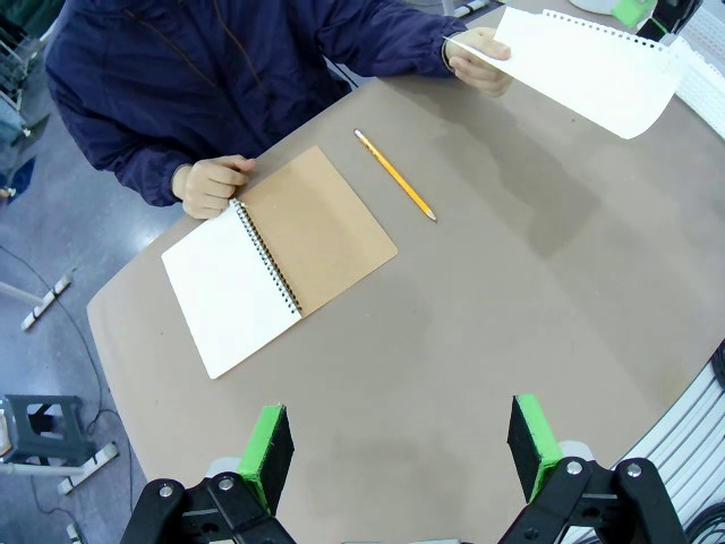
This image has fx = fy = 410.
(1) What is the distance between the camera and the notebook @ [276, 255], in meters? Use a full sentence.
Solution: In this image, the depth of the notebook @ [276, 255] is roughly 0.513 meters.
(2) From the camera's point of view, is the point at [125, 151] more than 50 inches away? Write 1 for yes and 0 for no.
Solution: 0
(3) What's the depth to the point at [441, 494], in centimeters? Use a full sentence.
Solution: The distance from the camera to the point at [441, 494] is 38.1 centimeters.
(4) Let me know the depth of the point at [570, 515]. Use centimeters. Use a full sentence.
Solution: The point at [570, 515] is at a depth of 7.2 centimeters.
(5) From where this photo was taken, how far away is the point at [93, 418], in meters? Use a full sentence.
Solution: The point at [93, 418] has a depth from the camera of 1.479 meters.
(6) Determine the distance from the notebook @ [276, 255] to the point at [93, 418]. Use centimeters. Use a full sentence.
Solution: The notebook @ [276, 255] and the point at [93, 418] are 159.5 centimeters apart.
